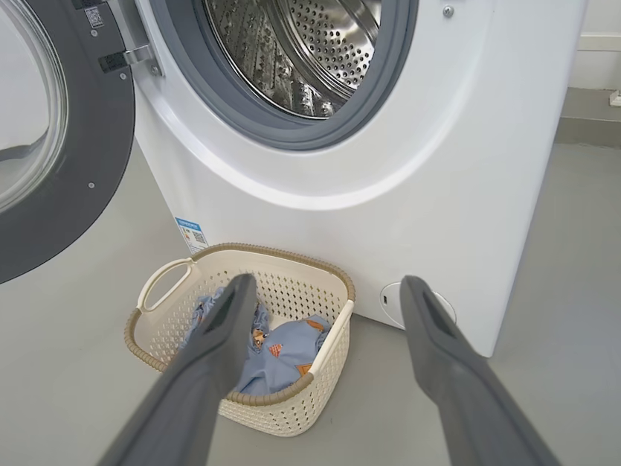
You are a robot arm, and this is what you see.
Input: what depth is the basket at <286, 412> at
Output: 397 millimeters from the camera.
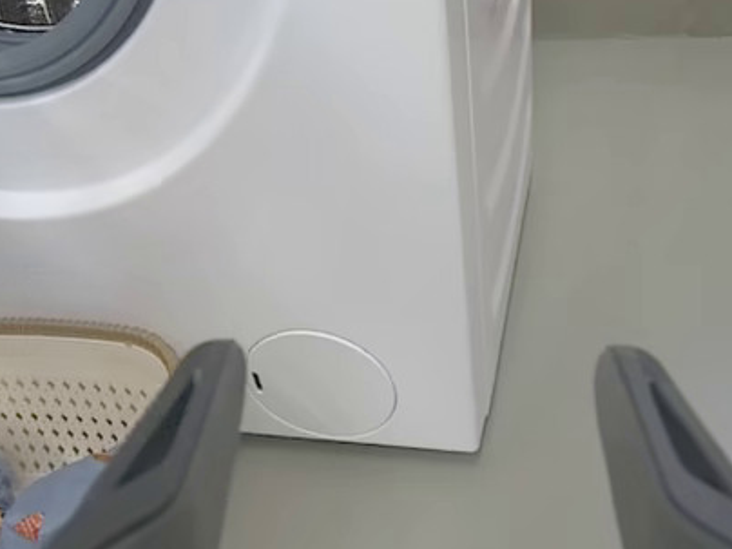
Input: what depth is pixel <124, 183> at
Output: 547 millimeters from the camera.
